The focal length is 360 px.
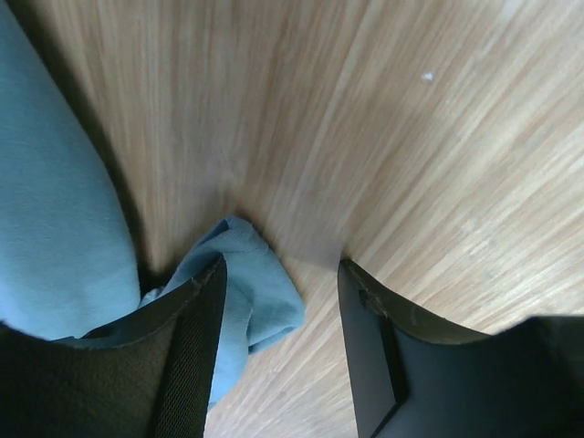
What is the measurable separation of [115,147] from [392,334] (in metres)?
0.106

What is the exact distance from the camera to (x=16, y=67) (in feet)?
0.305

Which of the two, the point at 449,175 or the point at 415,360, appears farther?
the point at 449,175

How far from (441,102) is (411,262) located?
0.223 feet

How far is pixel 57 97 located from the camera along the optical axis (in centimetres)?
10.5

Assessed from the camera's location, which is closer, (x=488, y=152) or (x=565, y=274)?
(x=488, y=152)

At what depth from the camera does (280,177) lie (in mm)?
117

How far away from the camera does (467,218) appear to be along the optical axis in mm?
116

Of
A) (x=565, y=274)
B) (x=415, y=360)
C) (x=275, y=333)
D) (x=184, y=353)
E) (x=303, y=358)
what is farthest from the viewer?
(x=303, y=358)

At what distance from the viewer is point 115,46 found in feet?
0.307

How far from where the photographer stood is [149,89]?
0.102 meters

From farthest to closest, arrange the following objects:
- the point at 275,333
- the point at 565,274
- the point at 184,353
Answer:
1. the point at 275,333
2. the point at 565,274
3. the point at 184,353

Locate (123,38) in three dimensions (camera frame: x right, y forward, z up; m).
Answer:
(-0.044, 0.091, 0.047)

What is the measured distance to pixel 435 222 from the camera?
12.0cm

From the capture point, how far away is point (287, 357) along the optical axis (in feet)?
0.770

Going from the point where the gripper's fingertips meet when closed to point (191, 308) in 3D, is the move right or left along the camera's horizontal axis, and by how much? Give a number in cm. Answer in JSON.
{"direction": "left", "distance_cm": 2.3}

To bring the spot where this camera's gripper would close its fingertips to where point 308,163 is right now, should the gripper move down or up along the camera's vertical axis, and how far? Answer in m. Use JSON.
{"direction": "up", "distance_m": 0.036}

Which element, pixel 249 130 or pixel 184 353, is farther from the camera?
pixel 249 130

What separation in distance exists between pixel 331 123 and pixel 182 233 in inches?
3.32

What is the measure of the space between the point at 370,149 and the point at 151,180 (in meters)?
0.079

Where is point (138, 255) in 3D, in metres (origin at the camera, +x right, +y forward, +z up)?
(-0.075, 0.173, -0.017)

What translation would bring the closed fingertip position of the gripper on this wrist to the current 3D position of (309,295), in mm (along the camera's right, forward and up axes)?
(11, 21, -17)

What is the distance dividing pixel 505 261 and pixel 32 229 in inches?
6.40

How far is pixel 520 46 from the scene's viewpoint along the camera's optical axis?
76 millimetres

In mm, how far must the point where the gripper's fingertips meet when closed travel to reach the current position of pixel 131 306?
79

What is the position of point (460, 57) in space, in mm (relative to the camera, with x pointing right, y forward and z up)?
(38, 80, 37)
